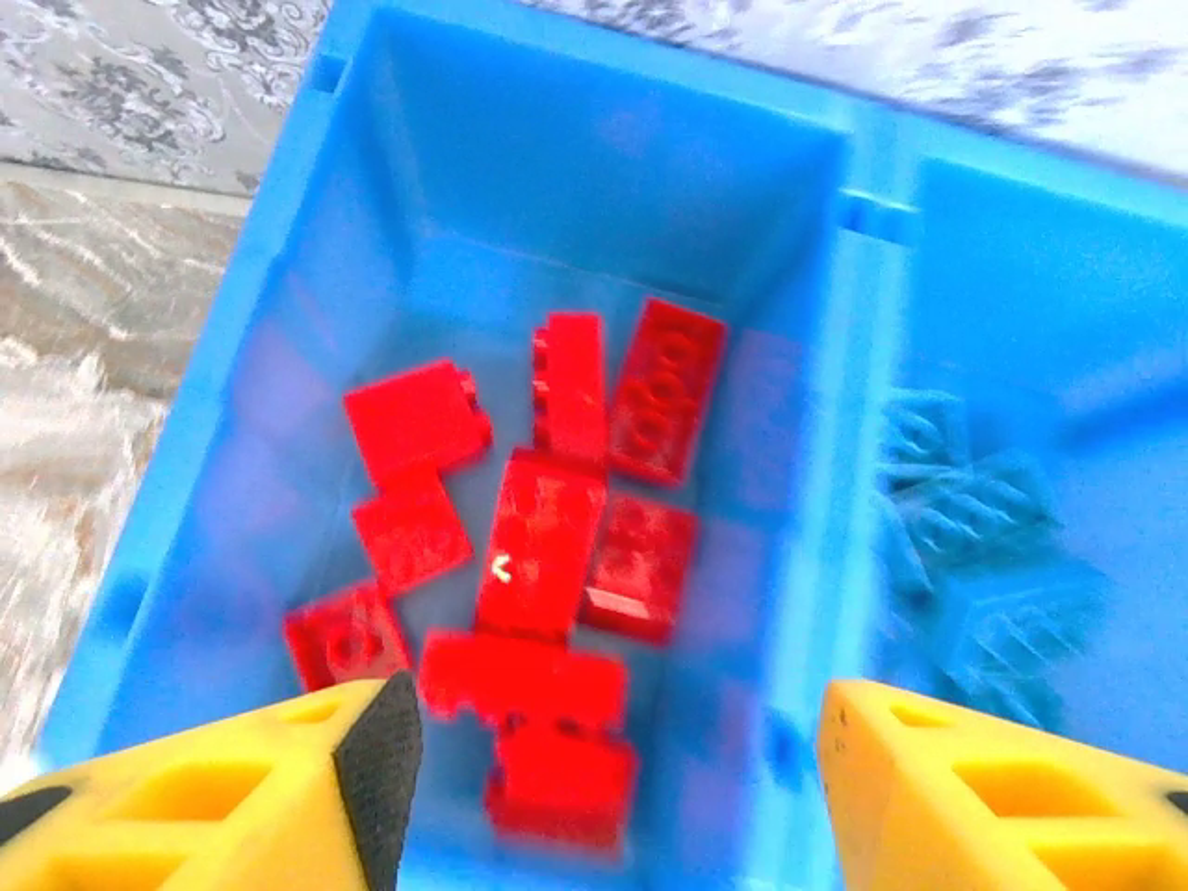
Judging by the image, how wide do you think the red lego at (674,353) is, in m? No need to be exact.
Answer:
It measures about 0.03 meters.
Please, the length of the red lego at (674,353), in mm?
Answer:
65 millimeters.
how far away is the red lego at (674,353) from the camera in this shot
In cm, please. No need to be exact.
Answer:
Depth: 27 centimeters.
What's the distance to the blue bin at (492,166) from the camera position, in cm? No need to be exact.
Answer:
Approximately 24 centimeters.
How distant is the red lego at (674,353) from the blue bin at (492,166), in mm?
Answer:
Best guess: 91 millimeters.
